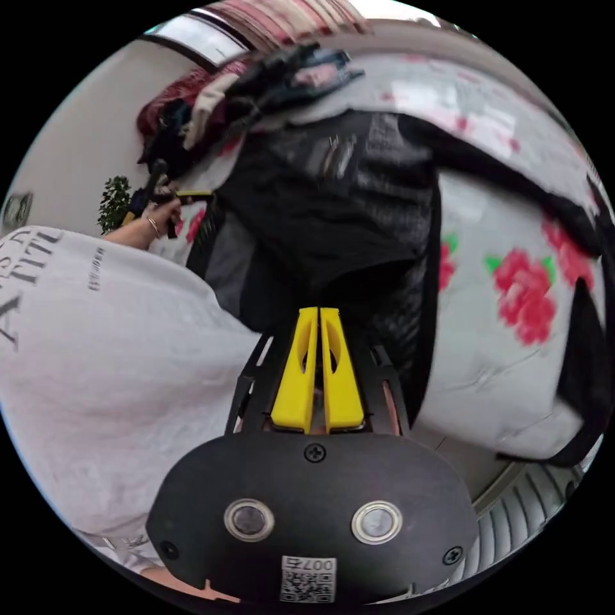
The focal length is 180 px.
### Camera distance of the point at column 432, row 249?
Roughly 18 cm

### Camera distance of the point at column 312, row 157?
Roughly 27 cm

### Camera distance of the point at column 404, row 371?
Roughly 17 cm

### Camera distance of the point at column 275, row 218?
Roughly 27 cm

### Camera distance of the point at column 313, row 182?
Roughly 26 cm

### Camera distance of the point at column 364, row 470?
Roughly 4 cm

